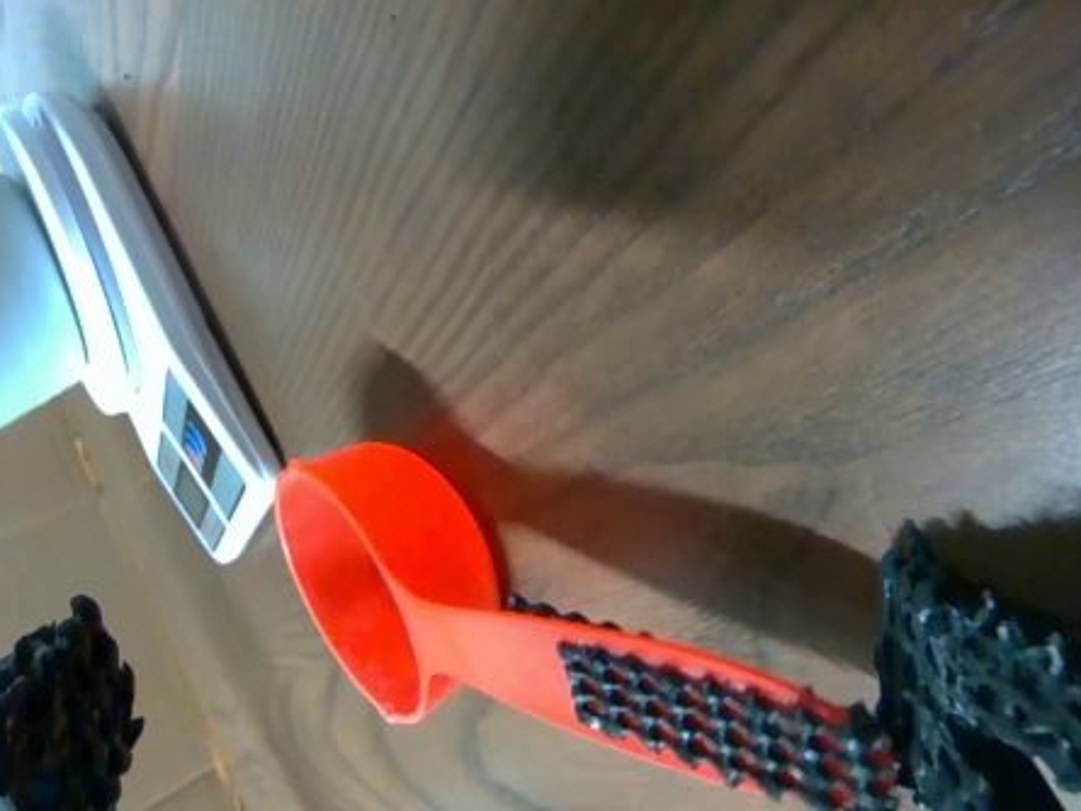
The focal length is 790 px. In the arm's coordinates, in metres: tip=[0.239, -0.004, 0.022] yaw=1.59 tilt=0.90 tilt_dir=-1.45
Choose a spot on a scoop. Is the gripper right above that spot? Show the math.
Scoop: at (377, 523)
Spot straight below the gripper: (723, 509)
Error right in the image ≈ -0.065 m
Error up in the image ≈ -0.033 m
Image right, in the arm's axes = (cos(yaw), sin(yaw)) = (cos(1.59), sin(1.59)) = (-0.019, 1.000)
Image up, in the arm's axes = (-sin(yaw), cos(yaw)) = (-1.000, -0.019)
Move = error right × image right + error up × image up = -0.065 × (-0.019, 1.000) + (-0.033) × (-1.000, -0.019) = (0.034, -0.064) m
New position = tip + move = (0.239, -0.004) + (0.034, -0.064) = (0.273, -0.068) m
Length of the move = √(0.034² + (-0.064)²) = 0.072 m
Lined up (within 0.02 m)? 0.072 ≥ 0.02, so no
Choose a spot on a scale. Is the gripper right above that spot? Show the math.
Scale: at (52, 278)
Spot straight below the gripper: (723, 509)
Error right in the image ≈ -0.291 m
Error up in the image ≈ -0.046 m (measured in the arm's xy plane; from this camera angle, the point appears above the landing spot)
Image right, in the arm's axes = (cos(yaw), sin(yaw)) = (cos(1.59), sin(1.59)) = (-0.019, 1.000)
Image up, in the arm's axes = (-sin(yaw), cos(yaw)) = (-1.000, -0.019)
Move = error right × image right + error up × image up = -0.291 × (-0.019, 1.000) + (-0.046) × (-1.000, -0.019) = (0.052, -0.290) m
New position = tip + move = (0.239, -0.004) + (0.052, -0.290) = (0.291, -0.294) m
Length of the move = √(0.052² + (-0.290)²) = 0.295 m
Lined up (within 0.02 m)? 0.295 ≥ 0.02, so no
